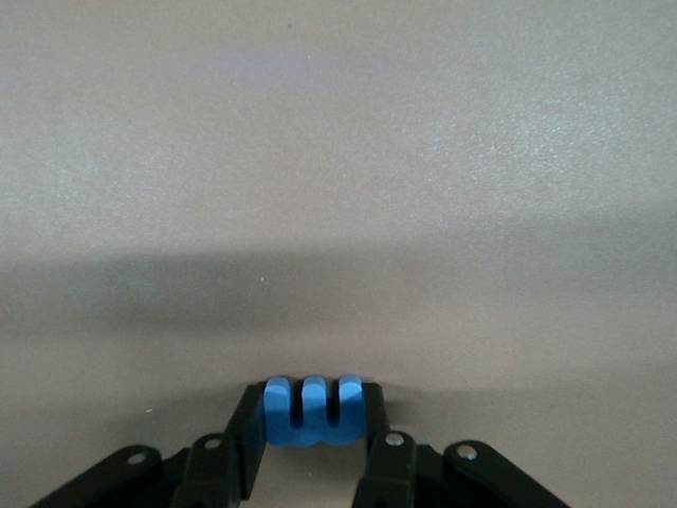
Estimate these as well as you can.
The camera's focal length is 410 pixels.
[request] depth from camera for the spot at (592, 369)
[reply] 148 mm from the camera.
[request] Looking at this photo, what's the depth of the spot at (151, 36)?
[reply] Approximately 146 mm.
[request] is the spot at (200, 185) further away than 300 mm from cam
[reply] No.
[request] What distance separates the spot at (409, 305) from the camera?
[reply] Estimated at 150 mm.
